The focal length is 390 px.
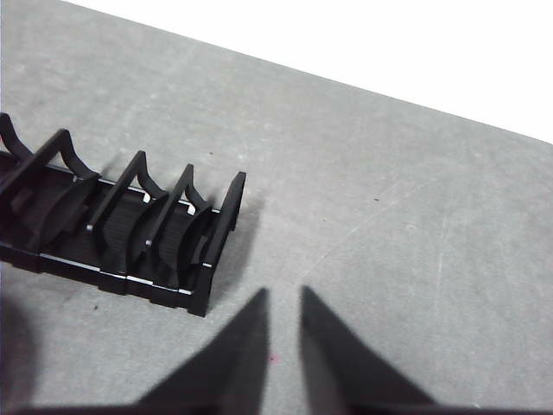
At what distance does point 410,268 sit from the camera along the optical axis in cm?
44.8

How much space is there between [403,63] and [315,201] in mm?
353

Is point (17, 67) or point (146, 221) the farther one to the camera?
point (17, 67)

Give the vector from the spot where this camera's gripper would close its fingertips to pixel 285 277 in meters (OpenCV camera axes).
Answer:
(0.001, 0.044, 0.278)

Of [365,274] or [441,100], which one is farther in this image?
[441,100]

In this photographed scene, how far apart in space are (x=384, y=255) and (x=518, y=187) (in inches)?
12.19

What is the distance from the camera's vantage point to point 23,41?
580 mm

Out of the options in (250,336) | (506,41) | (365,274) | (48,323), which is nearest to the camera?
(250,336)

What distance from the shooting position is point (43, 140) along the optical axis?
0.453 meters

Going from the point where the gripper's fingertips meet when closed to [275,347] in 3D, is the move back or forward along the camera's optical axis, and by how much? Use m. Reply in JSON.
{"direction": "forward", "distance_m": 0.226}

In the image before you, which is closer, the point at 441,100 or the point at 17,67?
the point at 17,67

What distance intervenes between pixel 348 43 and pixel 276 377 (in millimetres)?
560

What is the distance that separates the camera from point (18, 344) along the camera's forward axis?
0.995 feet

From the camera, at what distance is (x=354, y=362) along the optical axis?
0.077 metres

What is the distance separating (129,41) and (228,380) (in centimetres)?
69.4

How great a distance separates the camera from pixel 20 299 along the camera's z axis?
0.327 meters

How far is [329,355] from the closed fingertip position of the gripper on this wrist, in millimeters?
44

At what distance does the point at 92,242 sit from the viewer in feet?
1.027

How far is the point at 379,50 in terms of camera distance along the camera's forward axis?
2.215 ft

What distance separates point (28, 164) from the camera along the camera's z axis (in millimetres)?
329

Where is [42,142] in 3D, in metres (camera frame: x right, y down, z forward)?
(-0.278, -0.074, 0.452)

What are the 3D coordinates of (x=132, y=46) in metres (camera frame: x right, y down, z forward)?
(-0.246, -0.261, 0.638)

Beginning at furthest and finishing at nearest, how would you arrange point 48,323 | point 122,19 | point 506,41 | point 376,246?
1. point 122,19
2. point 506,41
3. point 376,246
4. point 48,323

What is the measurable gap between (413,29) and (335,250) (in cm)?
42.4

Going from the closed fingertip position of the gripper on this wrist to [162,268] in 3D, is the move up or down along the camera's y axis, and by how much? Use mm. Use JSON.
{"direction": "down", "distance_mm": 25}

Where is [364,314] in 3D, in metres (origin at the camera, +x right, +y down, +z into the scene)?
(0.081, 0.109, 0.392)

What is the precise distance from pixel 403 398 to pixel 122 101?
0.556 metres
